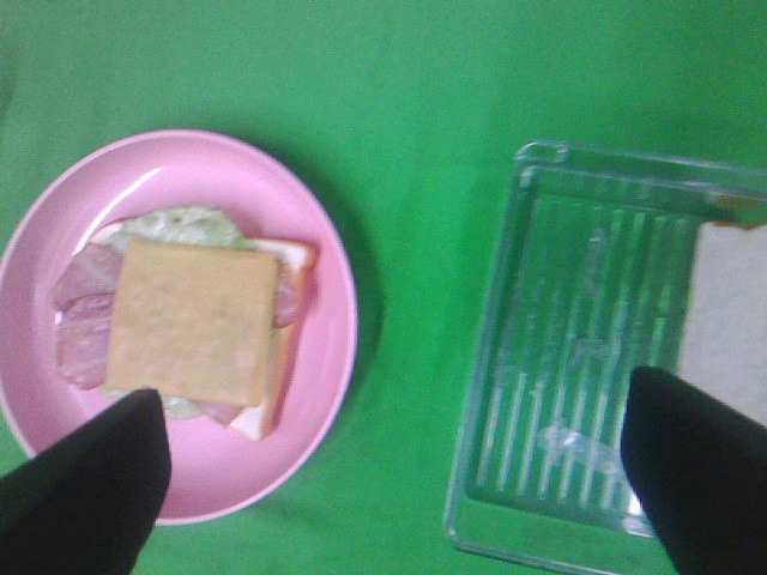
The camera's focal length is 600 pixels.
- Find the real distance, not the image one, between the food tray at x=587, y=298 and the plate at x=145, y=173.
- 26 centimeters
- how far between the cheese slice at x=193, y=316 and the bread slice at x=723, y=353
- 27 centimeters
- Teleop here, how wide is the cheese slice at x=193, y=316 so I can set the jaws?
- 9 centimeters
